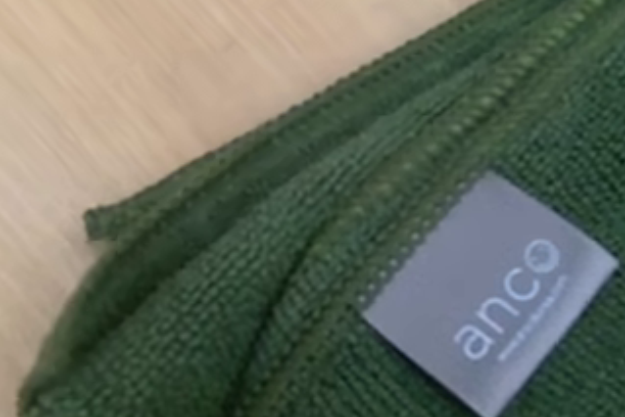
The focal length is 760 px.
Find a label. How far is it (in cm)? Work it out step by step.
Location: (490, 294)
Edge pixels: (426, 238), (555, 343)
Size in pixels = sqrt((555 - 426)^2 + (343 - 238)^2) = 166 px
True size ≈ 2.7 cm
Depth = focal length * true size / size in pixels = 760 * 2.7 / 166 = 12.4 cm
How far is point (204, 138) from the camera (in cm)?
13.9
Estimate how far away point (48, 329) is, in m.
0.126
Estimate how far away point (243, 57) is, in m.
0.145
